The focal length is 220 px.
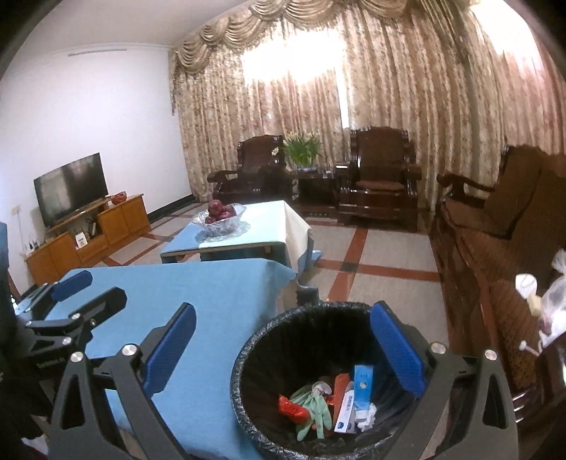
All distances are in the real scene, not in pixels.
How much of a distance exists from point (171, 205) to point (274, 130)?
7.545ft

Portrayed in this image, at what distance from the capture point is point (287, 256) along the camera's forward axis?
33.06 inches

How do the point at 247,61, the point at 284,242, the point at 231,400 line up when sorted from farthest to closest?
1. the point at 247,61
2. the point at 284,242
3. the point at 231,400

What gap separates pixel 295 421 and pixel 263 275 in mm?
414

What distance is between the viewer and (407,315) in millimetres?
950

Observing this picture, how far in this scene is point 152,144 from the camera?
9.961ft

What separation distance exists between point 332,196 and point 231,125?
2.053 meters

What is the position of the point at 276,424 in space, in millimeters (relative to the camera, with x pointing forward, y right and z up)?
(298, -12, -339)

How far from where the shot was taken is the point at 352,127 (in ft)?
7.547

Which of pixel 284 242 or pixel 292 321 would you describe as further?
pixel 284 242

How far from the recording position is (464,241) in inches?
32.89

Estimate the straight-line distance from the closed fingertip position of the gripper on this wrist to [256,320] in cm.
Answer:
37.5

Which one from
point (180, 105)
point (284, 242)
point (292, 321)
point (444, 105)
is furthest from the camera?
point (180, 105)

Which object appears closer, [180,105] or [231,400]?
[231,400]

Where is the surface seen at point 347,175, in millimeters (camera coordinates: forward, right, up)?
(1960, 611, 627)

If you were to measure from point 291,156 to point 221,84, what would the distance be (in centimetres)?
199.4

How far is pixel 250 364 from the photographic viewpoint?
34.2 cm

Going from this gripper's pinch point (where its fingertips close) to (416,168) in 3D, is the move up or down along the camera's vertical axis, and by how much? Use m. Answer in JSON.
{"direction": "up", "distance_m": 0.666}

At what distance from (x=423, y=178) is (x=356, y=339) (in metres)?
2.495

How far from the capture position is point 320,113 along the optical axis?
2.370m

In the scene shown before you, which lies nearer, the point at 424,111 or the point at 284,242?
the point at 284,242

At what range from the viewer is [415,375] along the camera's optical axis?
0.064 metres

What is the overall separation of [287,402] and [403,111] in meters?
2.806

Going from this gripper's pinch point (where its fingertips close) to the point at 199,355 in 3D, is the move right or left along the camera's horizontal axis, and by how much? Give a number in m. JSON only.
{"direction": "left", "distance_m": 0.174}

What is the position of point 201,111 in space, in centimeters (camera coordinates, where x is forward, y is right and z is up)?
(311.3, -143.4, 226.6)

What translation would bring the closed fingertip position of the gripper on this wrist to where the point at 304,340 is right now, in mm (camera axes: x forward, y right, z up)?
(310, 46, -181)

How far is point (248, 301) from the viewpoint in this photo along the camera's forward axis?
1.729 feet
